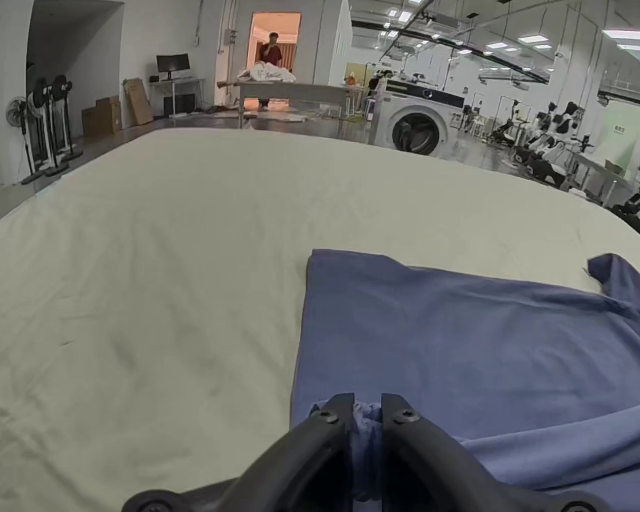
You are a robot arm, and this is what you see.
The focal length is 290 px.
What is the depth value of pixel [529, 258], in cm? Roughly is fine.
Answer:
38cm from the camera.
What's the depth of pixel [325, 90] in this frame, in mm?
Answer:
Estimated at 1757mm.
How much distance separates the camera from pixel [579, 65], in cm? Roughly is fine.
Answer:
That's 379cm.
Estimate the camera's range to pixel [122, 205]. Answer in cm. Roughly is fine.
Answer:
Depth: 41cm.
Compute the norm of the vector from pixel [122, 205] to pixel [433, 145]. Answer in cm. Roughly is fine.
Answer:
Around 209cm, point to point.
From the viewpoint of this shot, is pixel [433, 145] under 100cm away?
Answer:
No.
